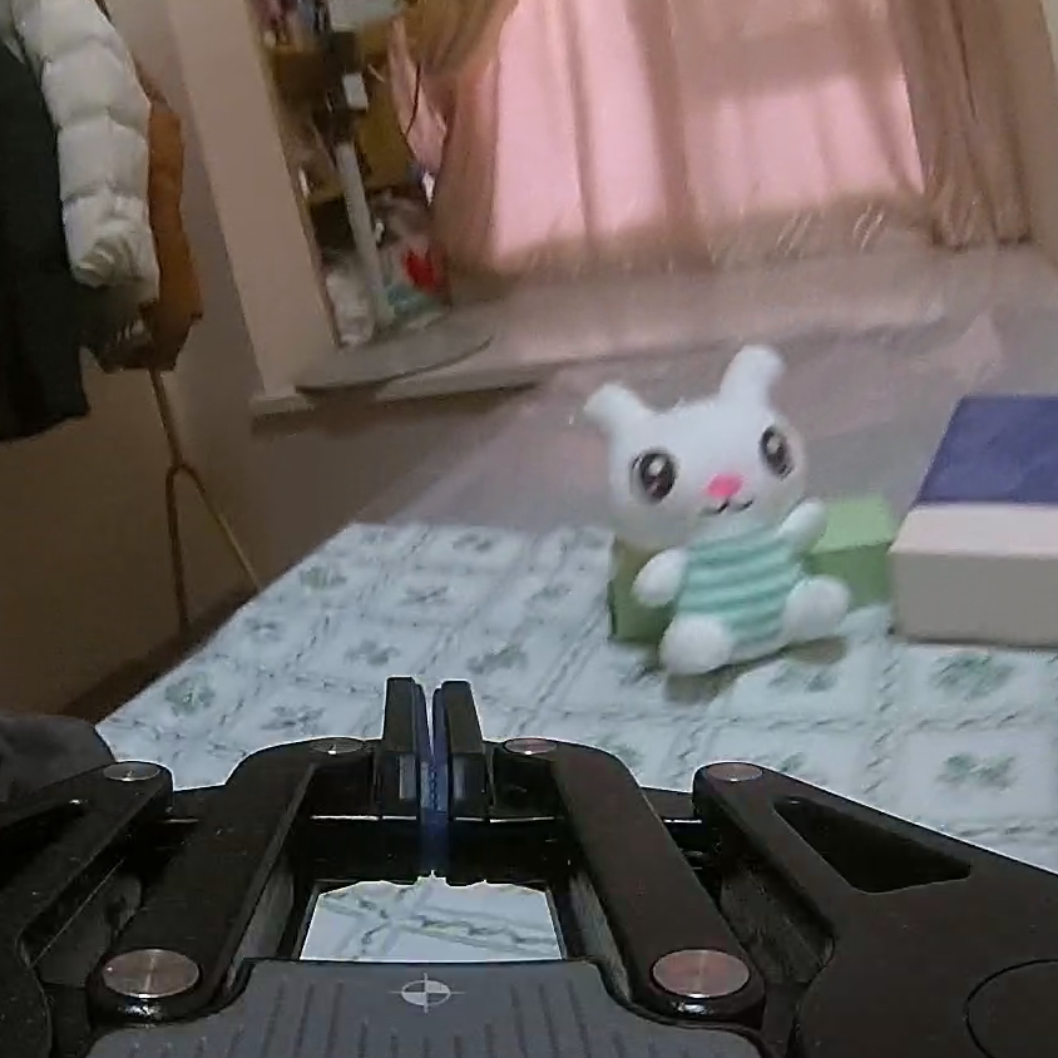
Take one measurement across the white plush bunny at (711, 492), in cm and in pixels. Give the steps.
Physical size ≈ 15.2 cm
Opposite edges: (686, 403), (759, 655)
Size in the image = √((759 − 686)² + (655 − 403)²) = 262 px
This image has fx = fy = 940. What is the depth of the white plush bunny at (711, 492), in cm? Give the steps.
Depth = focal length × physical size / size in the image = 940 × 15.2 / 262 = 54.5 cm
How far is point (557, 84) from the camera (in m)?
2.049
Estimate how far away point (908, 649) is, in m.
0.483
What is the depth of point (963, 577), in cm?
45.6
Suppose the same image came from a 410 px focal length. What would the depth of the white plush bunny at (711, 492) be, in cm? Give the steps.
Depth = focal length × physical size / size in the image = 410 × 15.2 / 262 = 23.8 cm
